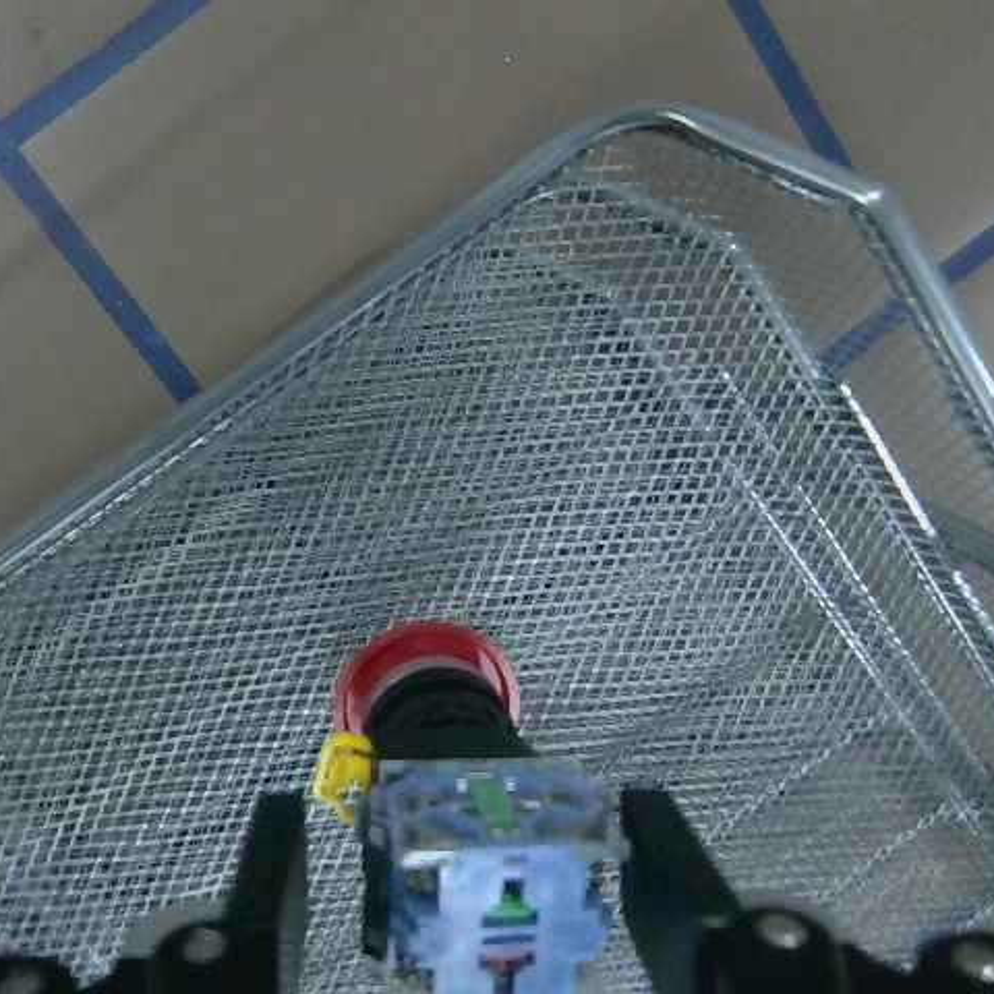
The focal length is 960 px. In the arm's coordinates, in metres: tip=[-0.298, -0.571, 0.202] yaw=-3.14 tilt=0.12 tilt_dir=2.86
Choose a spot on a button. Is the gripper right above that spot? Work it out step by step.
Button: at (429, 676)
Where the gripper would land: (464, 850)
Offset right in the picture ≈ 0.008 m (measured in the arm's xy plane; from this camera angle, the point appears left of the landing spot)
Offset up in the picture ≈ 0.000 m
Picture right, in the arm's axes = (cos(yaw), sin(yaw)) = (cos(-3.14), sin(-3.14)) = (-1.000, -0.002)
Picture up, in the arm's axes = (-sin(yaw), cos(yaw)) = (0.002, -1.000)
Move = offset right · picture right + offset up · picture up = 0.008 · (-1.000, -0.002) + 0.000 · (0.002, -1.000) = (-0.008, 0.000) m
Target = tip + move = (-0.298, -0.571) + (-0.008, 0.000) = (-0.306, -0.571) m
Length of the move = √((-0.008)² + 0.000²) = 0.008 m
Lined up (within 0.02 m)? 0.008 < 0.02, so yes
